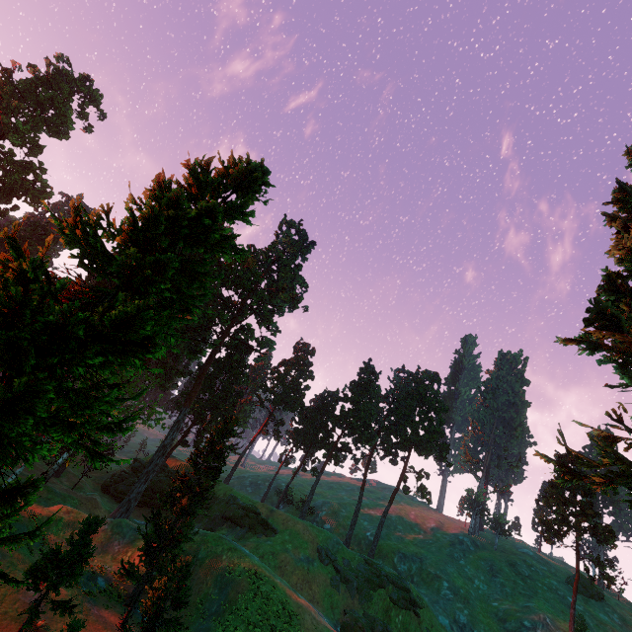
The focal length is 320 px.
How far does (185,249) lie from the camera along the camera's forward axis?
12.7 m

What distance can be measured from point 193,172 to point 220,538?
118 ft

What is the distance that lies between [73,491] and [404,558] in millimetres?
52093

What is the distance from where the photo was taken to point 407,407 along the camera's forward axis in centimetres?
6284

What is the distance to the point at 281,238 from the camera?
59.0 m

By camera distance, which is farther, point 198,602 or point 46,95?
point 46,95

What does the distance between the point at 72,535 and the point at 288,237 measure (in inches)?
1922

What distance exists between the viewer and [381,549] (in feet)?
184

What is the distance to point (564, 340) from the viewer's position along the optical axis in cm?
3136

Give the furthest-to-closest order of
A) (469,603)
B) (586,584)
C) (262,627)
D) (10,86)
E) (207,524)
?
(586,584), (10,86), (469,603), (207,524), (262,627)

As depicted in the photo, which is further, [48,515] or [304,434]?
[304,434]

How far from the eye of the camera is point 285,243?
60.4m

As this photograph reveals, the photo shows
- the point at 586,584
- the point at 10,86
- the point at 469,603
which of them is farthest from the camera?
the point at 586,584

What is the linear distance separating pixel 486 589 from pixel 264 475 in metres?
47.6

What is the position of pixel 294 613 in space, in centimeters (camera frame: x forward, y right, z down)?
(2912, -196, 2744)

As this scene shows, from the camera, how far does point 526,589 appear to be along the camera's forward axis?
53250 mm

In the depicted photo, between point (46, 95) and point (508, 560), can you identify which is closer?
point (46, 95)

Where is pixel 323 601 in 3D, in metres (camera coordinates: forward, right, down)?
(37.19, 0.87, 33.64)

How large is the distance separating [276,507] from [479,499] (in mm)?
45712

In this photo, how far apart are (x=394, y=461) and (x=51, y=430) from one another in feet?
208

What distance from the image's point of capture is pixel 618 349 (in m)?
28.5

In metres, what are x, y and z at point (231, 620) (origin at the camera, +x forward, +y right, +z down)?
(27.02, -7.22, 26.04)

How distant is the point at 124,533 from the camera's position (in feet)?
107
